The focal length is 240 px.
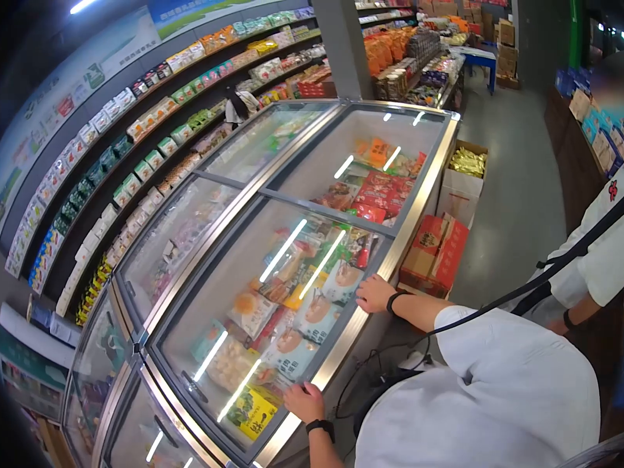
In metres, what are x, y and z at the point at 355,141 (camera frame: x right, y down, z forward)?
(0.283, -0.634, 1.529)

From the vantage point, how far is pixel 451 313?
311mm

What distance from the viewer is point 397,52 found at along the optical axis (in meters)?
1.633

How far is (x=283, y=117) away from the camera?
10.809 ft

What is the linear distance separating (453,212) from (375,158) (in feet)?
2.034

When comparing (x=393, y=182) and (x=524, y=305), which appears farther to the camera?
(x=393, y=182)

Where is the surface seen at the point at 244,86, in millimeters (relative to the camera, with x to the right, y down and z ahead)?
(-1110, -2277, 3123)

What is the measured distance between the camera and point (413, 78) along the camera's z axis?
5.549 ft

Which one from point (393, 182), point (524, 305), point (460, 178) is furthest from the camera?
point (393, 182)

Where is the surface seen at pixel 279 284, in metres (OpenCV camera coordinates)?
(-0.167, 0.255, 1.187)

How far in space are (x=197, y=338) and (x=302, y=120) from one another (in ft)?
5.075

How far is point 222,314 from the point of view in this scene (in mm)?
1146

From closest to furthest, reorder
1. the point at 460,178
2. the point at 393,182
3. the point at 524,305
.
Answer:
the point at 524,305 → the point at 460,178 → the point at 393,182

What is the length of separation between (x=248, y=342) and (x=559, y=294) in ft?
4.292

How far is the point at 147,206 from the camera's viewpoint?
2.740 metres

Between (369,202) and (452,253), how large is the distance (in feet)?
2.087

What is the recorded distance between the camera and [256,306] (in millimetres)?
1123

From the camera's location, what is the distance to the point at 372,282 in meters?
0.667

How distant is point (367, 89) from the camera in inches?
57.35

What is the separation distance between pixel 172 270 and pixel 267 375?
935 millimetres

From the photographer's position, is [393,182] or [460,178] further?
[393,182]

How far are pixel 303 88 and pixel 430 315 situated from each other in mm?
2086
